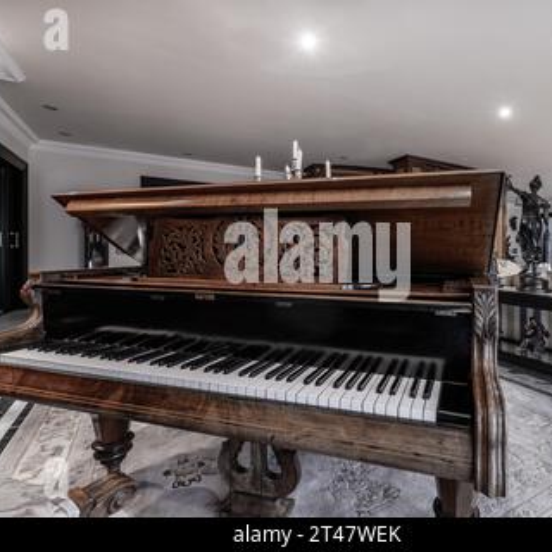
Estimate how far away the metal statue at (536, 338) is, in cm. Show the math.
Edges: (539, 318), (527, 355)
Real size ≈ 33.0 cm
Size in pixels = sqrt((539 - 527)^2 + (355 - 318)^2) = 39 px
Focal length ≈ 360 px
Depth = focal length * real size / size in pixels = 360 * 33.0 / 39 = 304.6 cm
